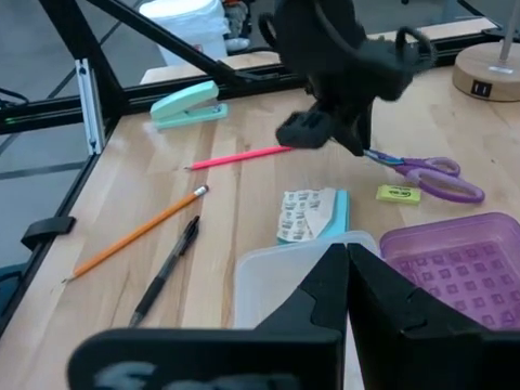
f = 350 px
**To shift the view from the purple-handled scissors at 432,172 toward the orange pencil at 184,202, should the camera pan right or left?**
Left.

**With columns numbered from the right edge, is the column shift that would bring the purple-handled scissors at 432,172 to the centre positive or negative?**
Positive.

